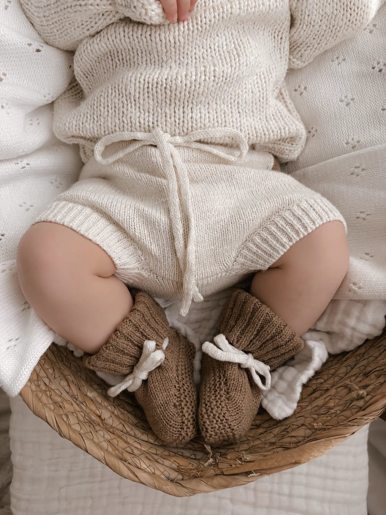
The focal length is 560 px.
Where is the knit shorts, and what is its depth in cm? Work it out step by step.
Pixel: (189, 216)
Endpoints: (40, 216), (343, 221)
Apparent span = sqrt((343 - 40)^2 + (221 - 216)^2) = 303 px
True span: about 20.8 cm
Depth = focal length * true span / apparent span = 560 * 20.8 / 303 = 38.4 cm
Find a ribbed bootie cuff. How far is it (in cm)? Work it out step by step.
Pixel: (131, 337)
Endpoints: (101, 371), (158, 304)
Apparent span = sqrt((158 - 101)^2 + (371 - 304)^2) = 88 px
True span: about 6.1 cm
Depth = focal length * true span / apparent span = 560 * 6.1 / 88 = 38.8 cm
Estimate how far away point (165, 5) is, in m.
0.354
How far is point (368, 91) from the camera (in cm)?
42.7
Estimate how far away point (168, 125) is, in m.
0.384
